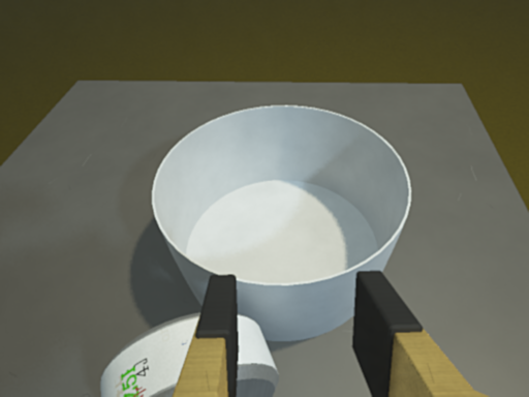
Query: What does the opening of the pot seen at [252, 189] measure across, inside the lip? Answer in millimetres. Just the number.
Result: 163
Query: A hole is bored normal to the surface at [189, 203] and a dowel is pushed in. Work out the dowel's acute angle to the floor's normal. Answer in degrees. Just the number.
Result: 85
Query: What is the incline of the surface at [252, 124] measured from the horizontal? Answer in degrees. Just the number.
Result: 88
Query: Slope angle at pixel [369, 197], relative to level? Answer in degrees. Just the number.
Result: 85
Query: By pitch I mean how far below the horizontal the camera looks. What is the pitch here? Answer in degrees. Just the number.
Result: 46
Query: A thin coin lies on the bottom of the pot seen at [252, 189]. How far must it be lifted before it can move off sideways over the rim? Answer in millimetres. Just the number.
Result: 77
